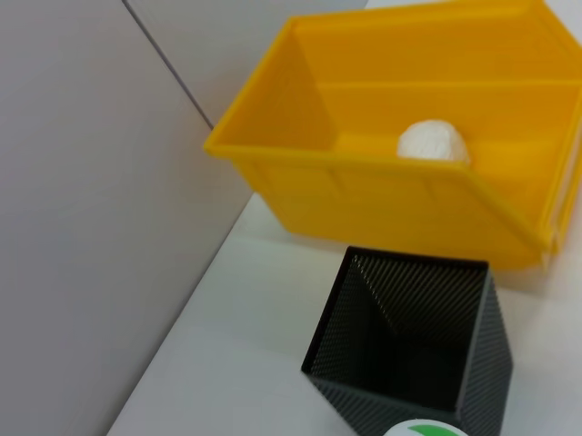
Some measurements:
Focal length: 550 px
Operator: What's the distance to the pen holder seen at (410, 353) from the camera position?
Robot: 35.1 cm.
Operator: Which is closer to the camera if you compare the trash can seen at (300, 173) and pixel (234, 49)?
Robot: The trash can seen at (300, 173).
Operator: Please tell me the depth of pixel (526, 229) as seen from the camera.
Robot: 29.4 cm.
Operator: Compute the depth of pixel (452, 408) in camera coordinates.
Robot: 32.2 cm.
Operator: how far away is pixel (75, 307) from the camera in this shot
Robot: 38.3 cm.
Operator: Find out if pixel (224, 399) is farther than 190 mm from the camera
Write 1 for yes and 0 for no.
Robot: 1
